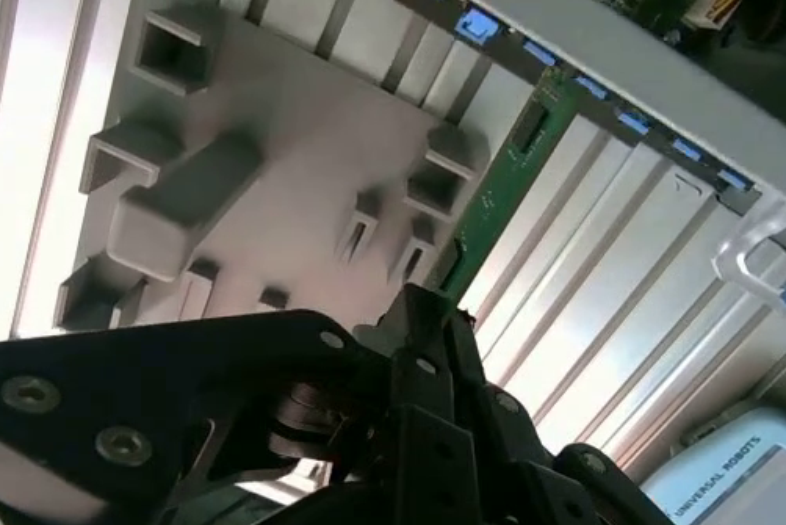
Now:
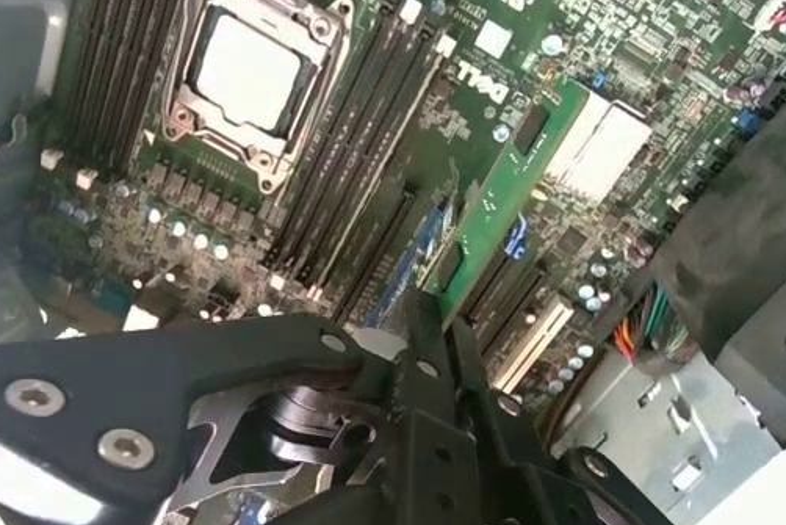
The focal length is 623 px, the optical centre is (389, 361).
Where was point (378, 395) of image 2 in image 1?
moved
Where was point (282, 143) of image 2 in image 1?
out of view
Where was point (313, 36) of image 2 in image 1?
out of view
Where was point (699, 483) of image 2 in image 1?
out of view
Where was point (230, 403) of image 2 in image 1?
on the gripper
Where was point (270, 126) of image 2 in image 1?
out of view
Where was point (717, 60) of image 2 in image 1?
out of view
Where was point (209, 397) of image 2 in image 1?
on the gripper
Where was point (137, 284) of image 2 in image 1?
out of view
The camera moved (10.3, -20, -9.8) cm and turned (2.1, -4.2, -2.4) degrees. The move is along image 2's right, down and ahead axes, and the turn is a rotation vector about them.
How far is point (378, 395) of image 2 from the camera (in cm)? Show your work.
In image 1: it moved, so can't triangulate
Depth ~ 12.3 cm
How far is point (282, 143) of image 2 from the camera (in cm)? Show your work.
In image 1: out of view, so can't triangulate
Depth ~ 31.3 cm
